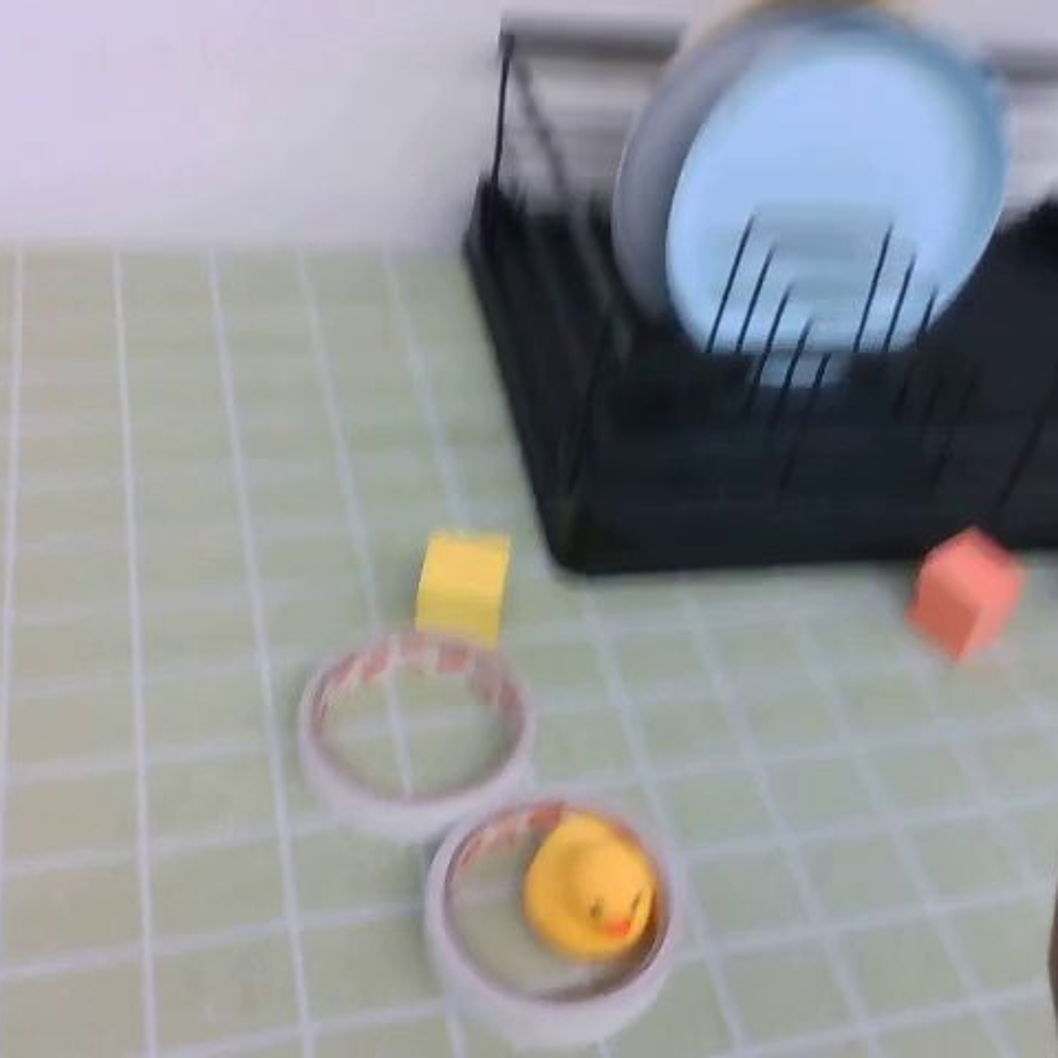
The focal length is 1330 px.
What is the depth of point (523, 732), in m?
0.536
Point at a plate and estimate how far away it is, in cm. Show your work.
Position in the image: (834, 199)
Opposite edges: (677, 184), (1003, 184)
Apparent span = 1003 − 677 = 326 px
Physical span ≈ 17.8 cm
Distance = focal length × physical span ÷ apparent span = 1330 × 17.8 ÷ 326 = 72.6 cm
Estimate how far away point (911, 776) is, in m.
0.574
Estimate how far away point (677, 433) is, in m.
0.695
